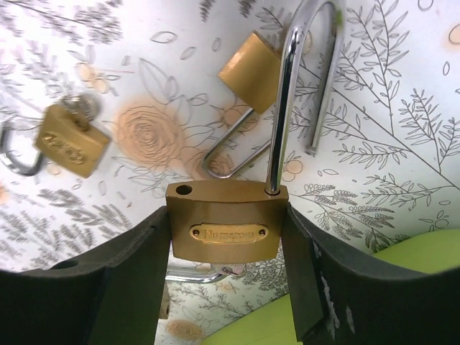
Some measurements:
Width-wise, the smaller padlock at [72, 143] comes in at 3.6 cm.
